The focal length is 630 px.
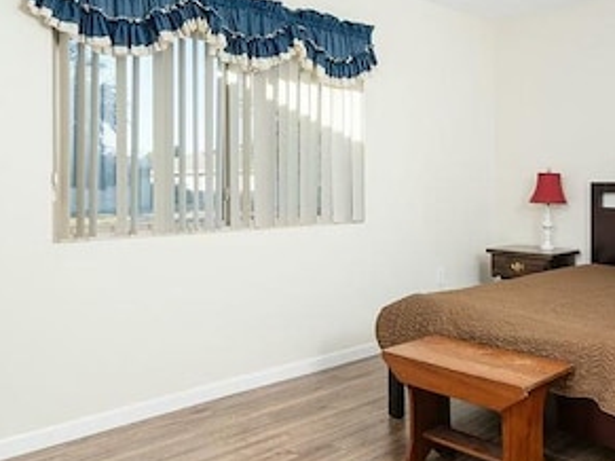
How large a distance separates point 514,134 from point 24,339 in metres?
3.72

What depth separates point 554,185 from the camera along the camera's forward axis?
4.43 m

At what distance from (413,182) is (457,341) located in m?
2.06

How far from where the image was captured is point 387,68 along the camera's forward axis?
439cm

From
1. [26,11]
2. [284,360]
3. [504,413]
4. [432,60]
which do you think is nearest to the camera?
[504,413]

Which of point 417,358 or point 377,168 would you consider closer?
point 417,358

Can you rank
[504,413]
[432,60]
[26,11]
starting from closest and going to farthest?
[504,413]
[26,11]
[432,60]

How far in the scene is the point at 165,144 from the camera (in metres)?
3.43

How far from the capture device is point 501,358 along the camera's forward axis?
7.82 ft

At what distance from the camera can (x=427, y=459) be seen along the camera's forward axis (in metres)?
2.62

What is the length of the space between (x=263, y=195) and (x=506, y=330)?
179 cm

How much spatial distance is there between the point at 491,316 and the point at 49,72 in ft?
7.45

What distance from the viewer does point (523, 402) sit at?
7.03 feet

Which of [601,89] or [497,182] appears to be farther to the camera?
[497,182]

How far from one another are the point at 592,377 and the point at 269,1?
9.01 feet

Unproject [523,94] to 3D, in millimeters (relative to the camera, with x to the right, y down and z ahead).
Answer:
(1770, -1120, 4882)

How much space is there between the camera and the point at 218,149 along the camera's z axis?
3614 millimetres

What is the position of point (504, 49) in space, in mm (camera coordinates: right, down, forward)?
(1661, -1525, 5049)

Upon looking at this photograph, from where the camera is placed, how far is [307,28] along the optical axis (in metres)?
3.86

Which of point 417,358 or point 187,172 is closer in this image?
point 417,358

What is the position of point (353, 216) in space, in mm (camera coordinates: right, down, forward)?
(339, -93, 4265)

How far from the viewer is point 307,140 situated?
3986mm

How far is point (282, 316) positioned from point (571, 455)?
1.94m
